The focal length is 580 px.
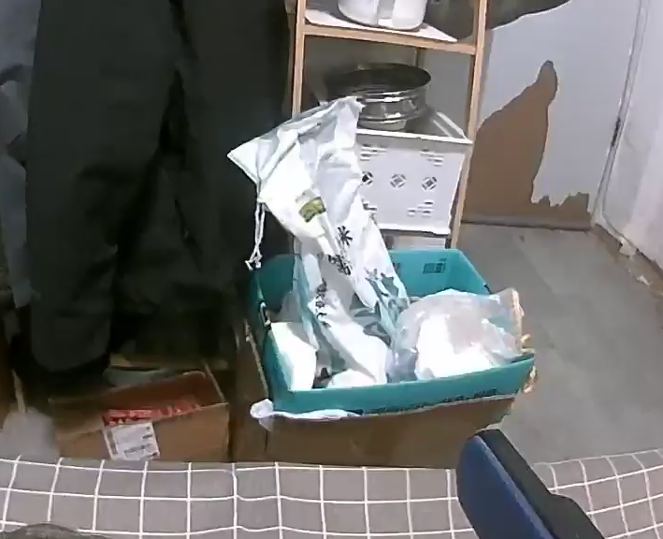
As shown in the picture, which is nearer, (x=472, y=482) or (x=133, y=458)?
(x=472, y=482)

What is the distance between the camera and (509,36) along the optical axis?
1624 millimetres

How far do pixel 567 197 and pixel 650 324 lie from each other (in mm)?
599

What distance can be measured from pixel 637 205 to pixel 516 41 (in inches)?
28.40

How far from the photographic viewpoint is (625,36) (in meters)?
1.67

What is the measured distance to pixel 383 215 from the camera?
0.92 metres

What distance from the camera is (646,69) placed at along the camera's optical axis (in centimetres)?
168.4

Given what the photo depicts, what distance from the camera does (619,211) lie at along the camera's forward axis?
75.27 inches

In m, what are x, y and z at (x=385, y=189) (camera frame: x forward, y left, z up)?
(0.898, -0.087, 0.125)

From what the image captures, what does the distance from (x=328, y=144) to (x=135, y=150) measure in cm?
25.5

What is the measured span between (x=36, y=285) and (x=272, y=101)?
1.277ft

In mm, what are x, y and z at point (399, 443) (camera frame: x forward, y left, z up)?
(734, -96, -227)

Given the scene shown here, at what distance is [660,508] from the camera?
51.8 cm

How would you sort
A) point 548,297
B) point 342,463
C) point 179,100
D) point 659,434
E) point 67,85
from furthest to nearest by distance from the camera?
point 548,297 > point 659,434 > point 342,463 > point 179,100 > point 67,85

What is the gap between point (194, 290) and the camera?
0.75 metres

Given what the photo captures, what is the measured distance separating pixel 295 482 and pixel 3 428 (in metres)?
0.69

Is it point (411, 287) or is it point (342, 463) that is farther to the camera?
point (411, 287)

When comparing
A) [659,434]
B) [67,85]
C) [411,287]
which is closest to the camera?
[67,85]

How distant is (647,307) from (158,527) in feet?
5.50

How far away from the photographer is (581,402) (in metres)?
1.23

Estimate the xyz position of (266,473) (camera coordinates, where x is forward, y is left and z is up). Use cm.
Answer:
(49.2, 5.3, -18.3)

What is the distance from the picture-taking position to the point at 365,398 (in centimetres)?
66.6

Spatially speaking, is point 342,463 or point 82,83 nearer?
point 82,83
